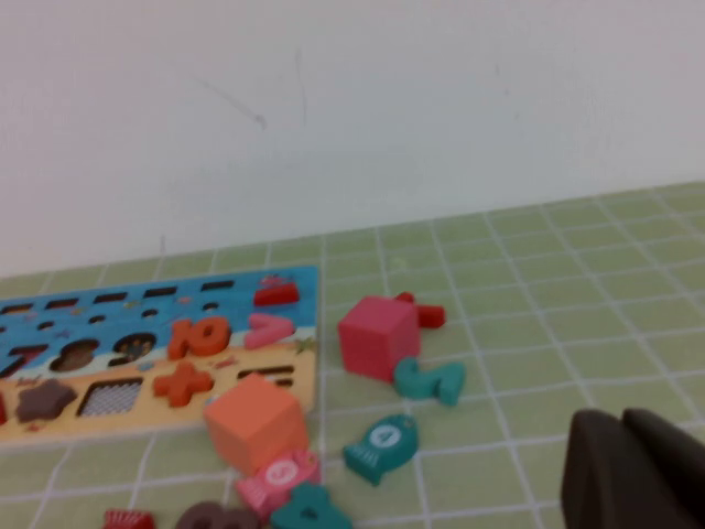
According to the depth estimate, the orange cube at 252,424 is 32.8 cm from the camera.
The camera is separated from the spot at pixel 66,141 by 57.5 cm.
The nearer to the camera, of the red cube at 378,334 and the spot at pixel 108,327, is the red cube at 378,334.
